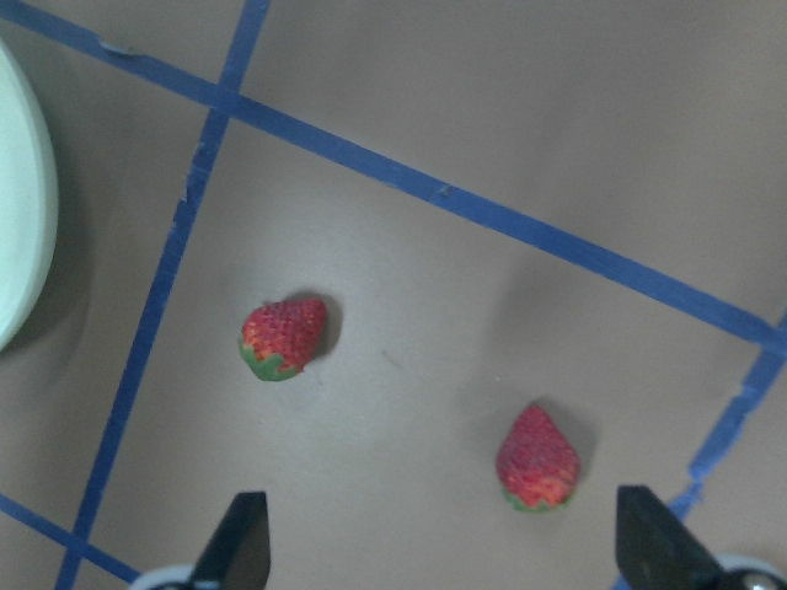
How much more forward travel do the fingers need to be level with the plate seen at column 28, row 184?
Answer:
4 in
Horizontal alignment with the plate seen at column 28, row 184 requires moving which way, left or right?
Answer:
Left
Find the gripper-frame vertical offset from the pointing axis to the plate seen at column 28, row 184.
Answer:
4 in up
